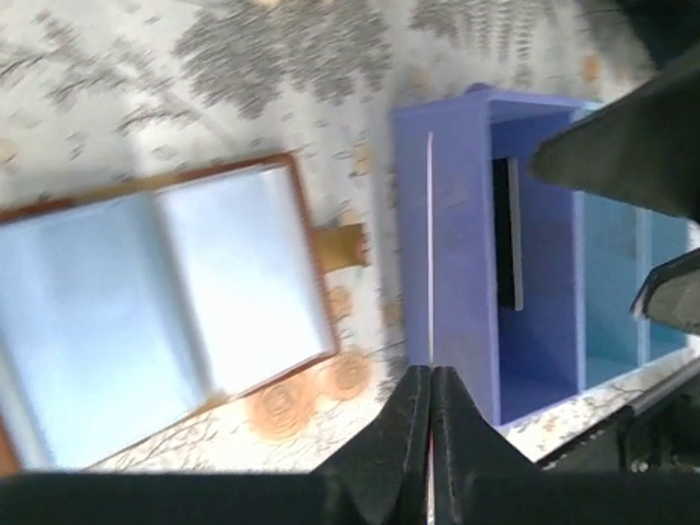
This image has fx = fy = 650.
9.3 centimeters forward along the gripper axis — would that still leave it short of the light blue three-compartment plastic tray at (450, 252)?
yes

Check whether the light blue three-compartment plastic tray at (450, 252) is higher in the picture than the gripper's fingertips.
yes

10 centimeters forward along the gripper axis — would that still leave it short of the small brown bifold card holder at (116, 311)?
no

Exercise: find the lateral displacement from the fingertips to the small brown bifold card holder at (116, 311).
left 12.5 centimeters

